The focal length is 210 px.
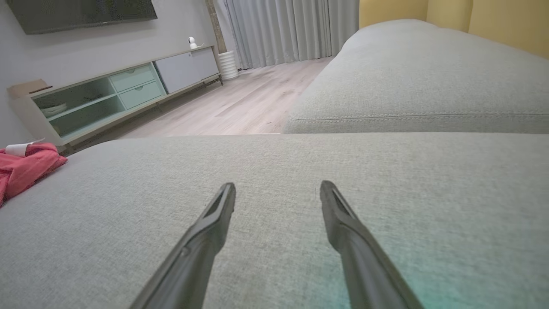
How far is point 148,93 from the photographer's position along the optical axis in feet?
6.381

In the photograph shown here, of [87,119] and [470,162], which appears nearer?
[470,162]

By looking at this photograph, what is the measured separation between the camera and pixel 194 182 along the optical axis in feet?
0.642

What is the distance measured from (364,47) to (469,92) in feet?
1.872

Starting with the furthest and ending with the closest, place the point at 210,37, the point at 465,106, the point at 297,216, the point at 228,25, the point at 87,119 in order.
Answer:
the point at 228,25 > the point at 210,37 > the point at 87,119 > the point at 465,106 > the point at 297,216

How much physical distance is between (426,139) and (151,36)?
9.562ft

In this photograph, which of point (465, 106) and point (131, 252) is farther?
point (465, 106)

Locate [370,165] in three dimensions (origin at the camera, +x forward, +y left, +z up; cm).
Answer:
(16.9, -7.7, 0.5)

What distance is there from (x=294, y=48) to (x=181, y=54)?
1.813 meters

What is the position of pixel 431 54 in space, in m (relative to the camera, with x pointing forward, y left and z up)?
(0.497, -0.379, 0.284)

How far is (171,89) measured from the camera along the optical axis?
2150 mm

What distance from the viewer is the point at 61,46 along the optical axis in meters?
1.594

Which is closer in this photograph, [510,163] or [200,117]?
[510,163]

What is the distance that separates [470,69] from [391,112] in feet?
0.618

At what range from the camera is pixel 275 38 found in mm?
3301

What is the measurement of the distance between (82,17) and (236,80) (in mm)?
1725

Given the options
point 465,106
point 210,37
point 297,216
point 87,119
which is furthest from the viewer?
point 210,37

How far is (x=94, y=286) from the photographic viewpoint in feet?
0.393

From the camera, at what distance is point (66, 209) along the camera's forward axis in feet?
0.674

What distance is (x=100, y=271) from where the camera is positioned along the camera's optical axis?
12.9 centimetres

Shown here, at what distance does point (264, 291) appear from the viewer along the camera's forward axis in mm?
98

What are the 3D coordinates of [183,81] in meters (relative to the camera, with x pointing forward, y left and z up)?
(2.270, 0.986, 0.975)

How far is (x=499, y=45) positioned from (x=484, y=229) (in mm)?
724
